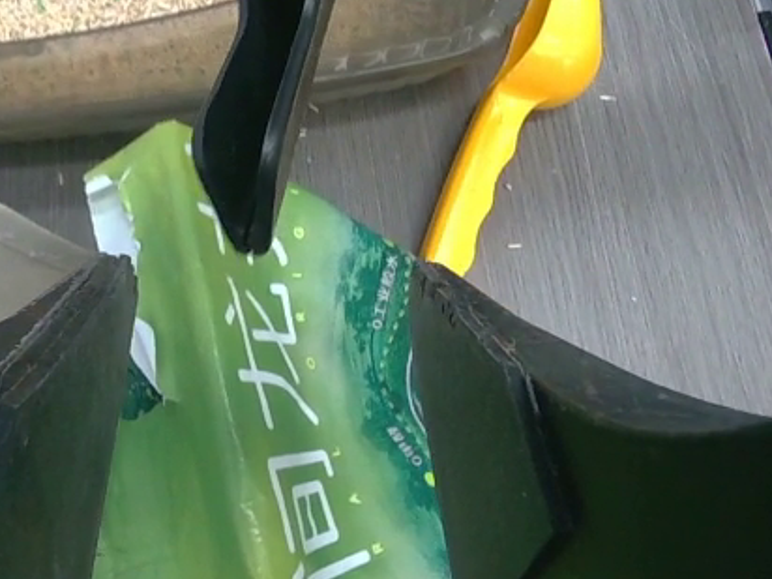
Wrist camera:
> Would the yellow scoop at (553, 60) have a bigger row number than the green pouch at (270, 501) in an image array where row 0 is the top?
No.
> To crop this photo so the yellow scoop at (553, 60) is cut out but the green pouch at (270, 501) stays in, which side should be trimmed: left or right?
Right.
> If this photo were flipped left-to-right, on which side would the yellow scoop at (553, 60) appear, right or left?
Left.
> Gust hitting the green pouch at (270, 501) on its outward-facing side: would it move right or left in the photo?
Right.
